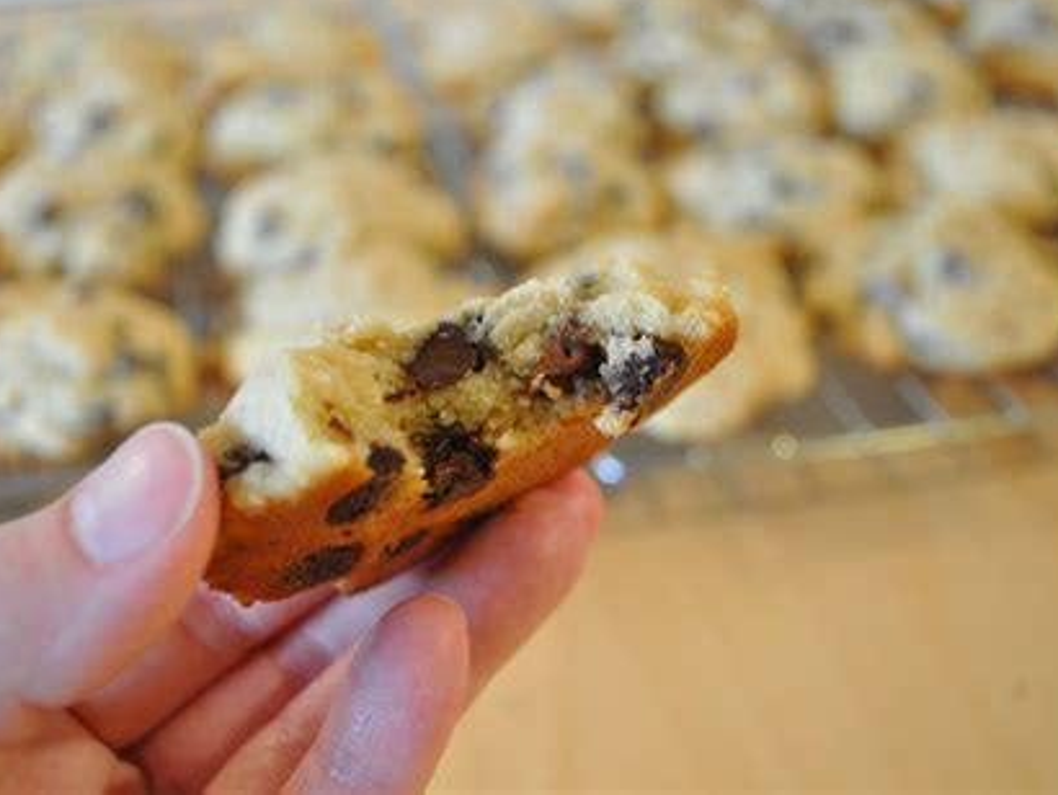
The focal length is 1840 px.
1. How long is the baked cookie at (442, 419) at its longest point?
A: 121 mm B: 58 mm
B
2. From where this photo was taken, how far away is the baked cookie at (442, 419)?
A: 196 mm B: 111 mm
A
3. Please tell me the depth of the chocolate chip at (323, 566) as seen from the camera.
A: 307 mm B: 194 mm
B
